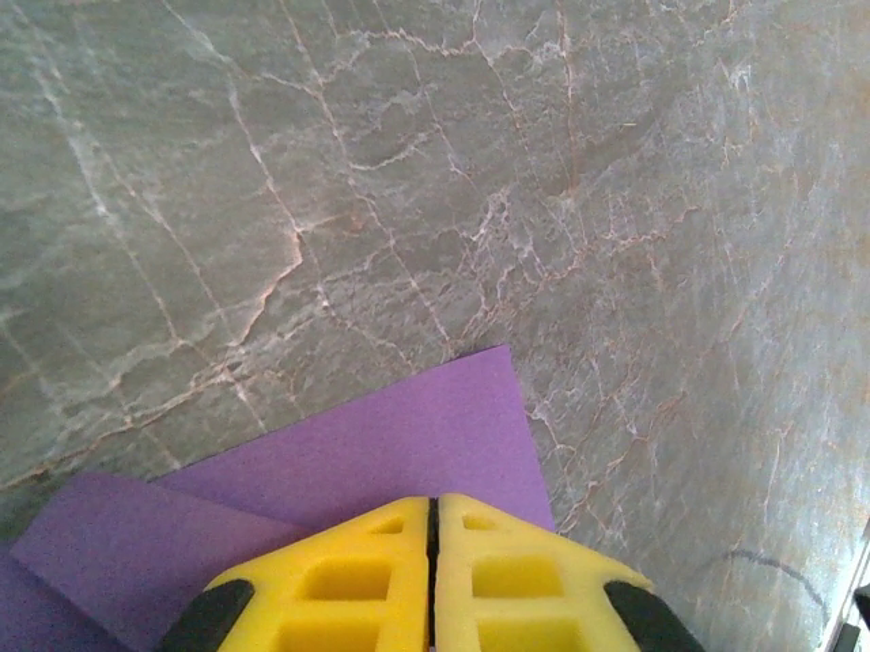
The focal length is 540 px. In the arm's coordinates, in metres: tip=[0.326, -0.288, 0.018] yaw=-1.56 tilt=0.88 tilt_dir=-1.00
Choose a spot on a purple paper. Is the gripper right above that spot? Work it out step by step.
Purple paper: at (128, 549)
Where the gripper would land: (413, 516)
Error right in the image ≈ -0.047 m
Error up in the image ≈ 0.009 m (measured parallel to the ground, though from here the point appears below the landing spot)
Image right, in the arm's axes = (cos(yaw), sin(yaw)) = (cos(-1.56), sin(-1.56)) = (0.011, -1.000)
Image up, in the arm's axes = (-sin(yaw), cos(yaw)) = (1.000, 0.011)
Move = error right × image right + error up × image up = -0.047 × (0.011, -1.000) + 0.009 × (1.000, 0.011) = (0.008, 0.047) m
Goal = tip + move = (0.326, -0.288) + (0.008, 0.047) = (0.334, -0.241) m
Length of the move = √(0.008² + 0.047²) = 0.048 m
Lined up (within 0.02 m)? 0.048 ≥ 0.02, so no
